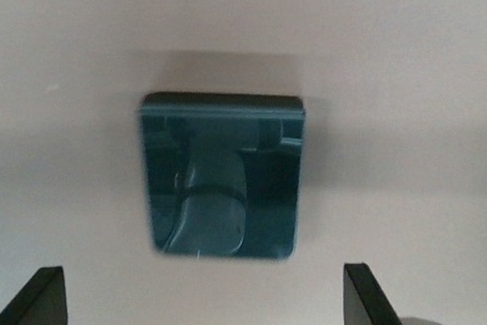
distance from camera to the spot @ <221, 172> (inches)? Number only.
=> 8.6
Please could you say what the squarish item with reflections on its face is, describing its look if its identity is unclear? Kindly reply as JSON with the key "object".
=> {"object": "glossy dark teal object with rounded corners"}
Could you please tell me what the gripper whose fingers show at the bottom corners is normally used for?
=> It is normally used for grasping and holding objects.
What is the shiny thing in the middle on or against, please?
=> A plain, pale surface
